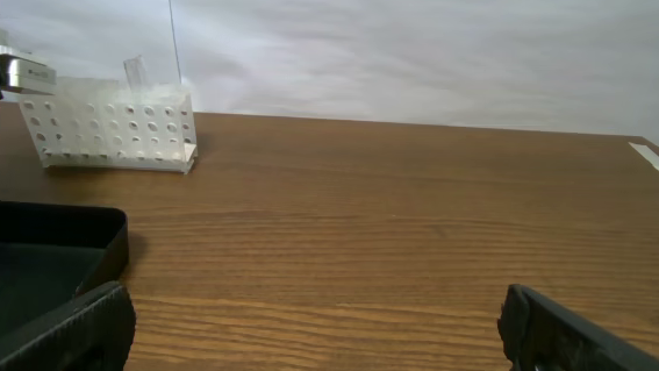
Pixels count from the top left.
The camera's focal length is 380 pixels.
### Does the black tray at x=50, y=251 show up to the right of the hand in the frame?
Nope

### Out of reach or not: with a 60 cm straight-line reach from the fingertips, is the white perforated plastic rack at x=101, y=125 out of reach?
Nope

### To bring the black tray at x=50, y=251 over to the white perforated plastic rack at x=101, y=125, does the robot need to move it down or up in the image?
Up

